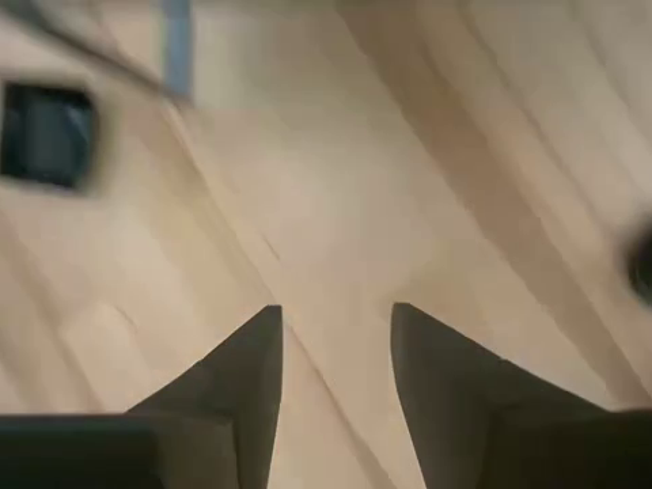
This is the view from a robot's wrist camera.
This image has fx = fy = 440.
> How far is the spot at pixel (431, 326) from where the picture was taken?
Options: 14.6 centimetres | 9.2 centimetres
9.2 centimetres
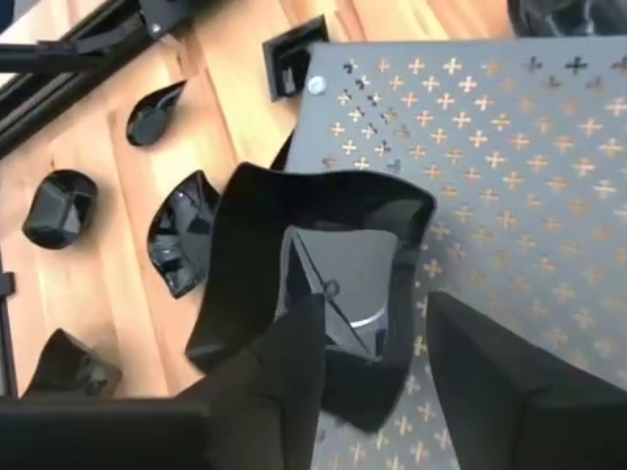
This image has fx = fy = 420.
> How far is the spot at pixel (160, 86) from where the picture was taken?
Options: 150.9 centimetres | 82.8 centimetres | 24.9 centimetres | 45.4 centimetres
45.4 centimetres
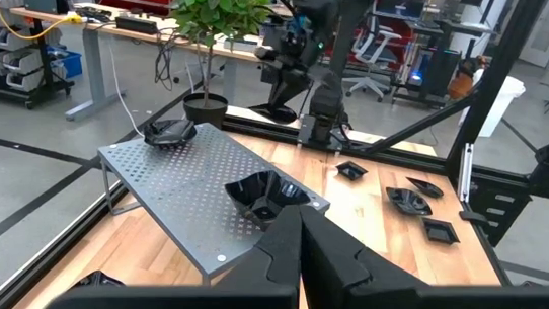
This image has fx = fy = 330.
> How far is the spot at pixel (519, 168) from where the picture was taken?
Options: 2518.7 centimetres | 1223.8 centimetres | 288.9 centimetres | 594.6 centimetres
288.9 centimetres
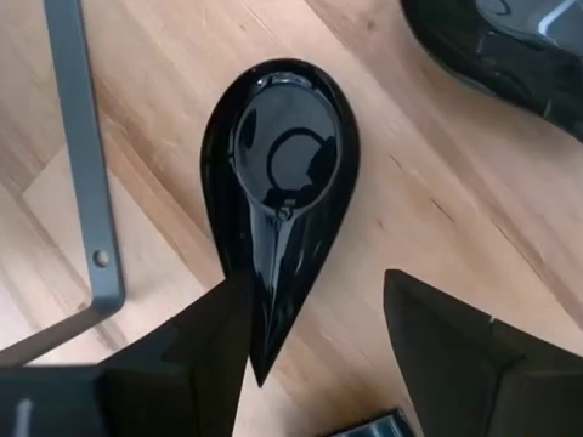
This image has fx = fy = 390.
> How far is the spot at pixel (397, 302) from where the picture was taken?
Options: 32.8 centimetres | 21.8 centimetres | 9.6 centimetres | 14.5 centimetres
9.6 centimetres
